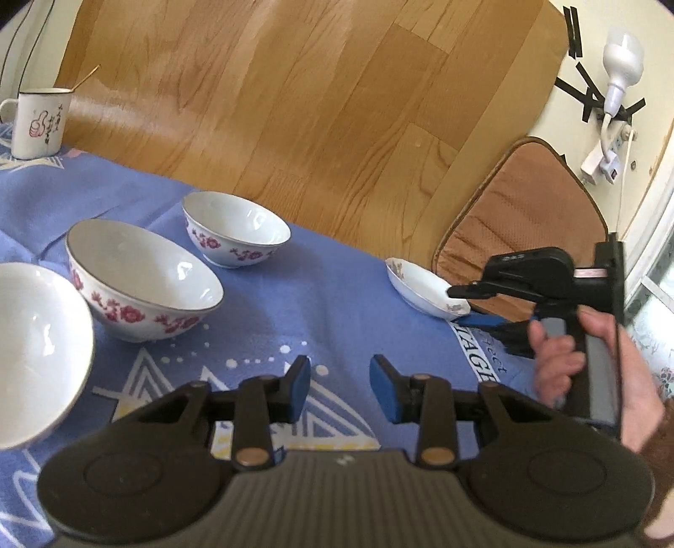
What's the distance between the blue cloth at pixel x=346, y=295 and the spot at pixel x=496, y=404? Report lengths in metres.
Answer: 0.21 meters
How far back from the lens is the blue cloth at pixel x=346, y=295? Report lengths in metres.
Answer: 0.29 meters
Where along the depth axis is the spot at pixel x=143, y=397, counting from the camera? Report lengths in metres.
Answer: 0.12 meters
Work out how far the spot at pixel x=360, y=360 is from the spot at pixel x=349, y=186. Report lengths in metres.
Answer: 0.29 meters
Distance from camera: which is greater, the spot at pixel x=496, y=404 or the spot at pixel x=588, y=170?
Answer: The spot at pixel x=588, y=170
